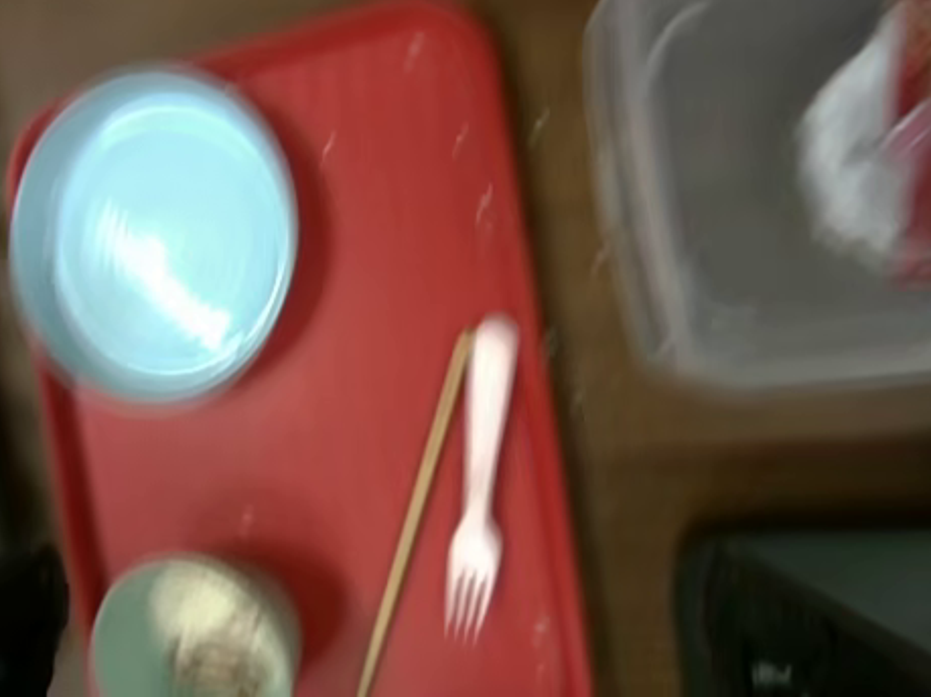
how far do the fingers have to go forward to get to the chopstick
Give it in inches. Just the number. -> 9.2
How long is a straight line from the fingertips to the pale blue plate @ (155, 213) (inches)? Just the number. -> 13.3
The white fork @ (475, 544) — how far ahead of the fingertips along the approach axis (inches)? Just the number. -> 7.7
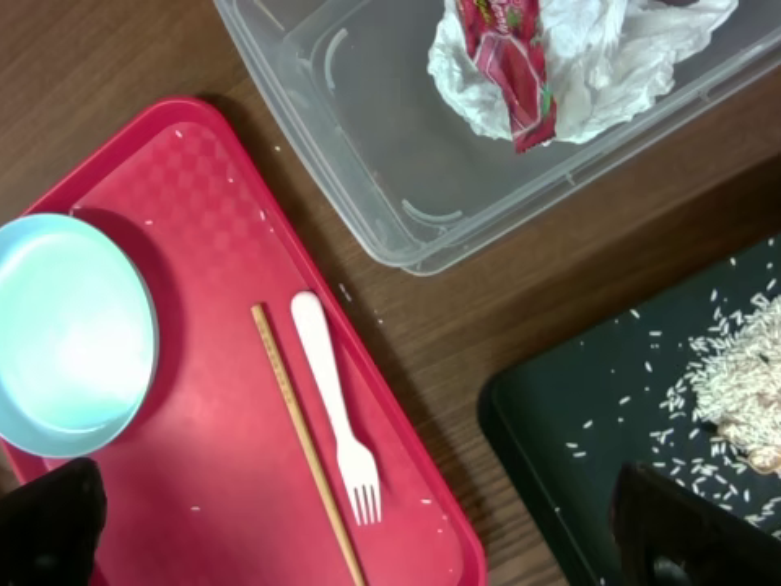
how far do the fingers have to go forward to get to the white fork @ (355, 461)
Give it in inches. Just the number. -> 8.1
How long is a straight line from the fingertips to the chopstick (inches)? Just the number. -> 11.3
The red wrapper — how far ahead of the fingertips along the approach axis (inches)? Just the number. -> 9.7
